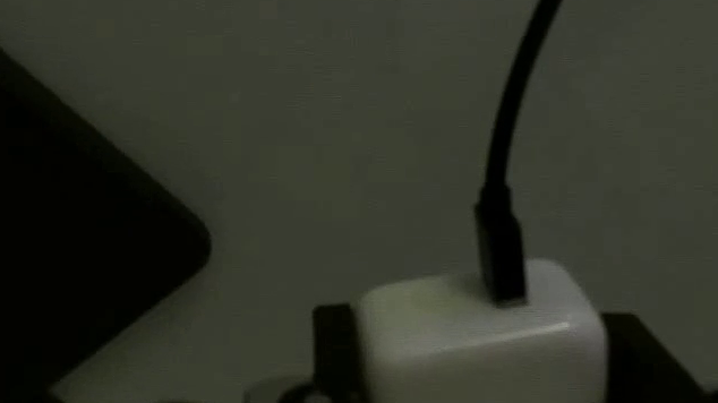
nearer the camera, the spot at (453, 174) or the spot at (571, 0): The spot at (571, 0)
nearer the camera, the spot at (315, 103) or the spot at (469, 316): The spot at (469, 316)
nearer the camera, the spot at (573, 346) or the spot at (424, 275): The spot at (573, 346)
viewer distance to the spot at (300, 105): 24.2 centimetres
